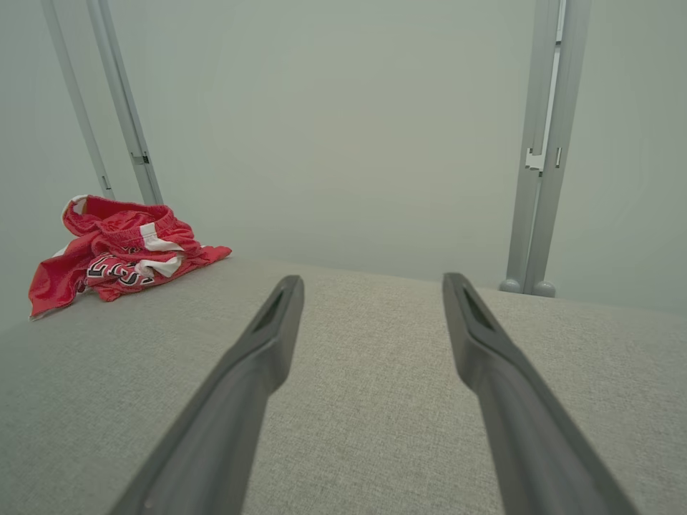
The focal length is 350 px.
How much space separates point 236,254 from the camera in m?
1.015

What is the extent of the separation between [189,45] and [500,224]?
0.805 meters

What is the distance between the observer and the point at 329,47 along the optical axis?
0.689 m

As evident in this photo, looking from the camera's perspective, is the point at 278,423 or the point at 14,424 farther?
the point at 14,424

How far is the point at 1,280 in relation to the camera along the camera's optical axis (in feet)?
2.432

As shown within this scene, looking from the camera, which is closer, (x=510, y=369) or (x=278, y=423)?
(x=510, y=369)

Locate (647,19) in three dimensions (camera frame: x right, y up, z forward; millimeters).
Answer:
(449, 353, 478)

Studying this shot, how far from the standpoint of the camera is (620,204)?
584mm

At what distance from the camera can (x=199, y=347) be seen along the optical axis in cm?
37.0

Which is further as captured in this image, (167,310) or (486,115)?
(486,115)

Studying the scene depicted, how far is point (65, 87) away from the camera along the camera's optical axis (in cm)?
82.1

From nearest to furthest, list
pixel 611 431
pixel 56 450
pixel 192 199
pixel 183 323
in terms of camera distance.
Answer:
pixel 611 431 → pixel 56 450 → pixel 183 323 → pixel 192 199

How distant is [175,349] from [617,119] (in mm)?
716

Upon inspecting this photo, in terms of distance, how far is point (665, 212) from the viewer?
55.7 centimetres

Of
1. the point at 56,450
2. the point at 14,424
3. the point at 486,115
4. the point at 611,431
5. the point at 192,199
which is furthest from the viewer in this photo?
the point at 192,199

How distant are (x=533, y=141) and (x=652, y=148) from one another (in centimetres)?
18.0

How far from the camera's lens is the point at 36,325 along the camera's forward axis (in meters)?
0.470

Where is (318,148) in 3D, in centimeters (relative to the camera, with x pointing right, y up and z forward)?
(-5.3, 24.1, 78.3)

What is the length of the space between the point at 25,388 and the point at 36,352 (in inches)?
2.65

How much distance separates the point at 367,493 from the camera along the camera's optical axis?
219 mm

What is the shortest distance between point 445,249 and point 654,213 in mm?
364

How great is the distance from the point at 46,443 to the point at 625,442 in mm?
437

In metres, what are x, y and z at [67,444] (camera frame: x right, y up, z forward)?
(-0.219, -0.149, 0.282)
